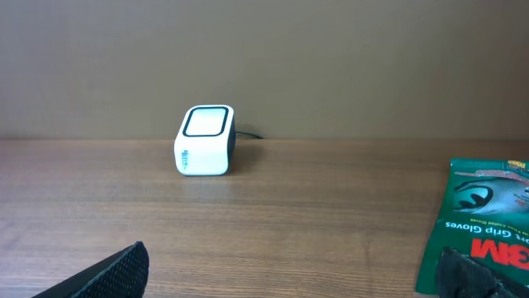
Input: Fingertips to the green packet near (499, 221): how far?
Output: roughly 354 mm
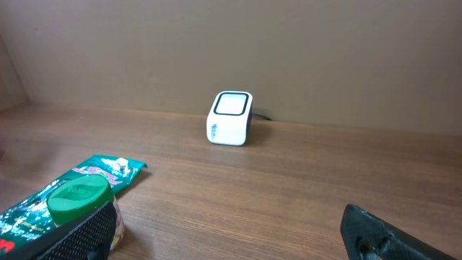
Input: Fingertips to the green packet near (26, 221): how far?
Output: roughly 373 mm
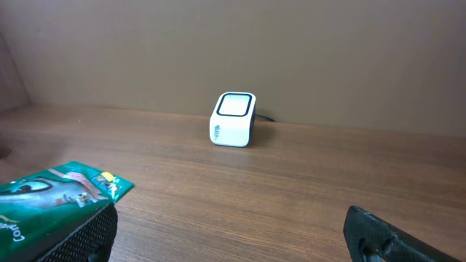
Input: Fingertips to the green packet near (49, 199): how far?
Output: roughly 405 mm
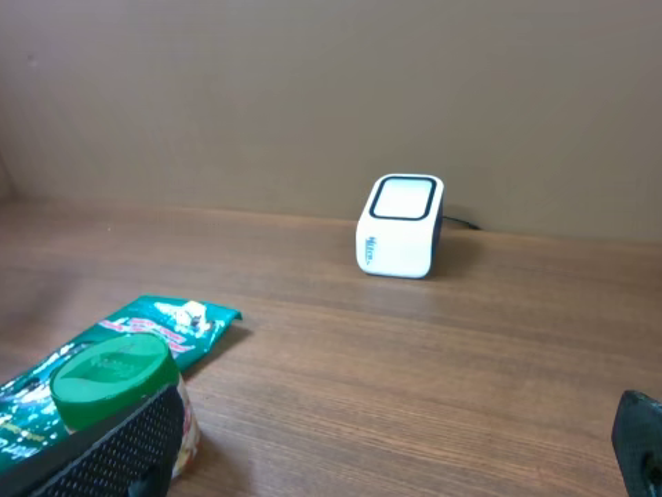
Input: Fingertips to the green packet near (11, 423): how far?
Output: roughly 373 mm
